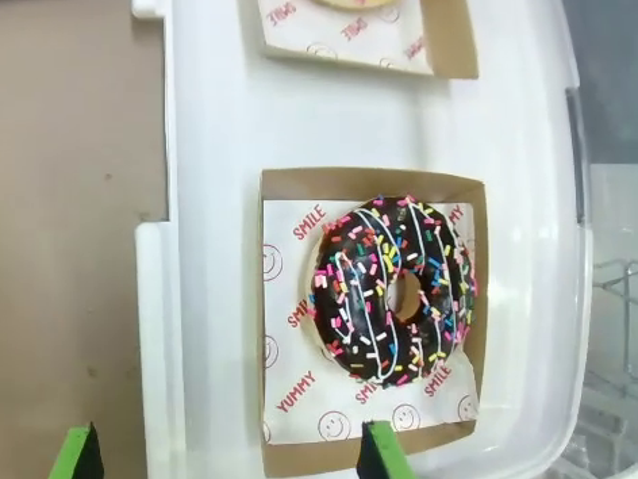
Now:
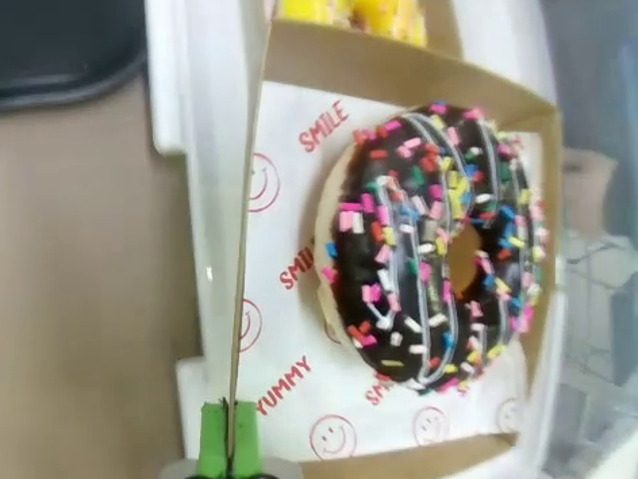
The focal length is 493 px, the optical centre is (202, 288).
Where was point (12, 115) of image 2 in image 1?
out of view
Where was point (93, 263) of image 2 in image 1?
[65, 122]
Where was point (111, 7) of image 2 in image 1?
out of view
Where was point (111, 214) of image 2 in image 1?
[86, 77]
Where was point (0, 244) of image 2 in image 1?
out of view
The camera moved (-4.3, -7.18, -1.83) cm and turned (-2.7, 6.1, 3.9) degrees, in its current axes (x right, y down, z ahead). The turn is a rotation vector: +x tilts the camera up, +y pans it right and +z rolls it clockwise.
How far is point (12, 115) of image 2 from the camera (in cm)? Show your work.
In image 1: out of view, so can't triangulate
Estimated depth ≈ 20.8 cm
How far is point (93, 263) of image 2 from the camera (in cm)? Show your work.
In image 1: (65, 122)
Lens distortion: too large to triangulate
Estimated depth ≈ 22.6 cm
